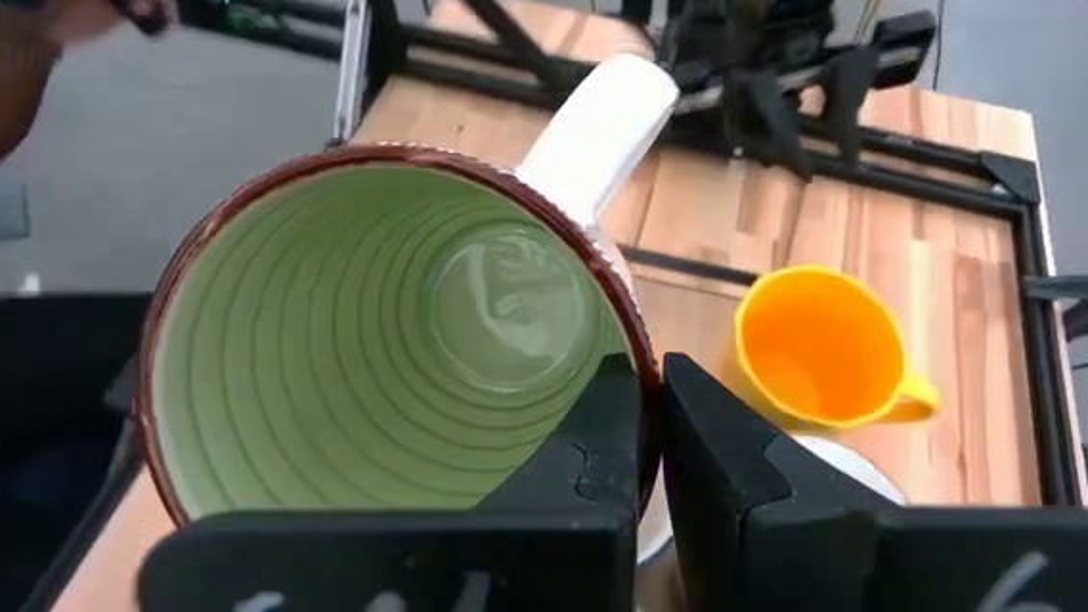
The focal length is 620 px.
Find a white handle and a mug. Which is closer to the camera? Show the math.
White handle: pixel (595, 140), depth ≈ 12.5 cm
Mug: pixel (392, 314), depth ≈ 14.7 cm
Depths: 12.5 < 14.7
Closer: white handle
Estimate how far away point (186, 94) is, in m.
1.73
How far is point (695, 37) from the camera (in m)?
0.47
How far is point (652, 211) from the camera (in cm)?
67.1
